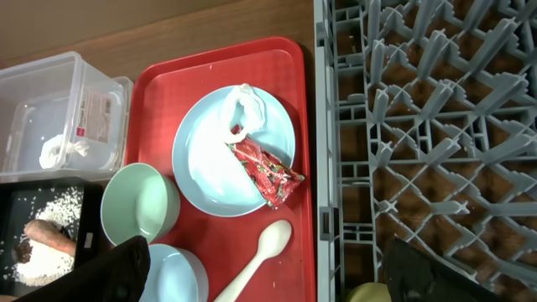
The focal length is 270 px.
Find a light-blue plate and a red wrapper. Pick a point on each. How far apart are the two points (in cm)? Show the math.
Light-blue plate: pixel (216, 187), depth ≈ 38.7 cm
Red wrapper: pixel (274, 179), depth ≈ 33.6 cm
Difference across the image ≈ 8.2 cm
Depth difference = 38.7 - 33.6 = 5.1 cm
Distance = √(difference across the image² + depth difference²) = √(8.2² + 5.1²) = 9.7 cm
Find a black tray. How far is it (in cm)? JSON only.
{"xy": [15, 206], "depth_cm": 52.7}
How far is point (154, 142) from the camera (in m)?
0.445
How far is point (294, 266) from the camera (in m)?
0.330
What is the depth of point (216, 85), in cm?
42.7
